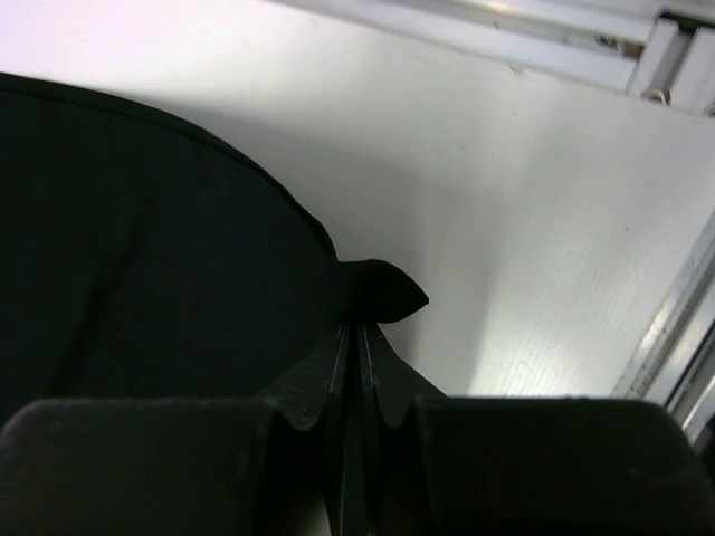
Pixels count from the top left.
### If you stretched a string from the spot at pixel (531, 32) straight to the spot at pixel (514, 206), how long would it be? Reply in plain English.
Best guess: 3.6 inches.

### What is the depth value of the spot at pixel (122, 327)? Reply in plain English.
About 11.4 inches from the camera.

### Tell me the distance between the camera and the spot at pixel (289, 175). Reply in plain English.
10.7 inches, roughly.

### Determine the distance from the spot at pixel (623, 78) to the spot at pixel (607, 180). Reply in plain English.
2.0 inches

